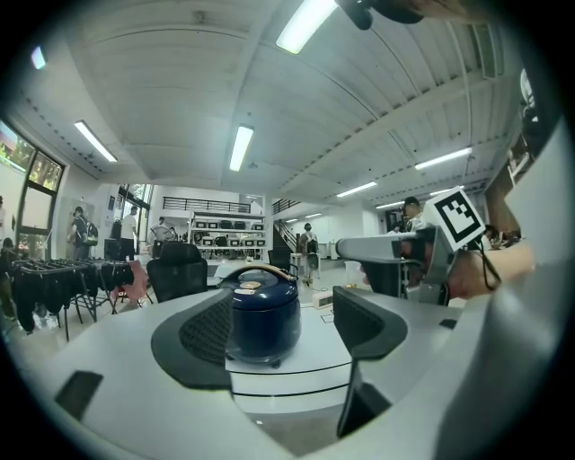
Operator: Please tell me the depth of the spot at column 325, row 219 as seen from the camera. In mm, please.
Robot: 5984
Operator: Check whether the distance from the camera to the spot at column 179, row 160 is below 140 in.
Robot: Yep.
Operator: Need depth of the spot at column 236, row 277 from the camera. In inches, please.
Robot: 17.0
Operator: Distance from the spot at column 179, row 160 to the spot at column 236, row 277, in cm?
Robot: 324.9
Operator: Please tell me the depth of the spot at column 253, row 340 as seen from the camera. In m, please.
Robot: 0.289
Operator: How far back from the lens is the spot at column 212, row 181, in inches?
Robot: 133.5
